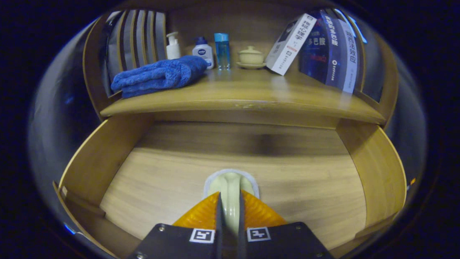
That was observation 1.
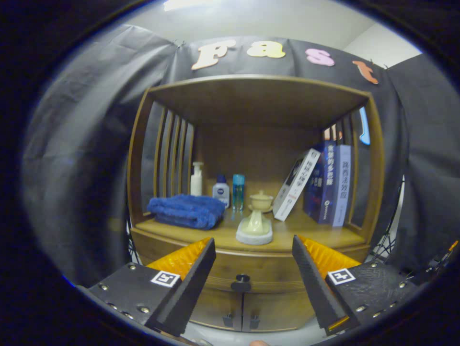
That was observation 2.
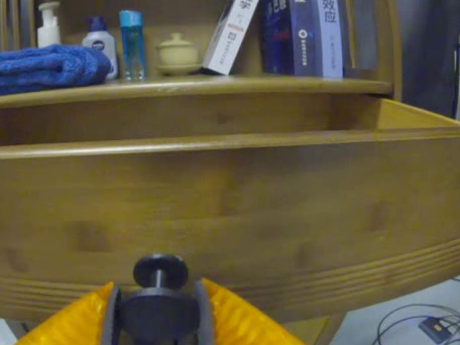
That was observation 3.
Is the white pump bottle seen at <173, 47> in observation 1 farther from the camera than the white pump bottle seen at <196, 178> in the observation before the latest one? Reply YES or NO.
NO
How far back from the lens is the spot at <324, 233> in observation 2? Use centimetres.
29.5 centimetres
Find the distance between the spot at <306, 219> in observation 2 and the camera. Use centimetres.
41.5 centimetres
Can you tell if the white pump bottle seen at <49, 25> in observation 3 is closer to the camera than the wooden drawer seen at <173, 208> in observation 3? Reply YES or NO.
NO
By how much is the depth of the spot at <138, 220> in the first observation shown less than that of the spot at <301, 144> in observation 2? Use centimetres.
44.6 centimetres
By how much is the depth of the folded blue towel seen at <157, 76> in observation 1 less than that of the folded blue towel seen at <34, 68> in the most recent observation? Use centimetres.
13.6 centimetres
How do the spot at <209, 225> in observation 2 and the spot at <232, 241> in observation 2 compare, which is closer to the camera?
The spot at <232, 241> in observation 2
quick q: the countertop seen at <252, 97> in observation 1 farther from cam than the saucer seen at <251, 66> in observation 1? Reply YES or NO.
NO
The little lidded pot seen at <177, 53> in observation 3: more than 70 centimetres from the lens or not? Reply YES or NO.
NO
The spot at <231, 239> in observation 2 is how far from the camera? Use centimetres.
29.5 centimetres
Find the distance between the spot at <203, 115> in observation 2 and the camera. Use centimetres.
51.4 centimetres
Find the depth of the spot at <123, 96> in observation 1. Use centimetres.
21.2 centimetres
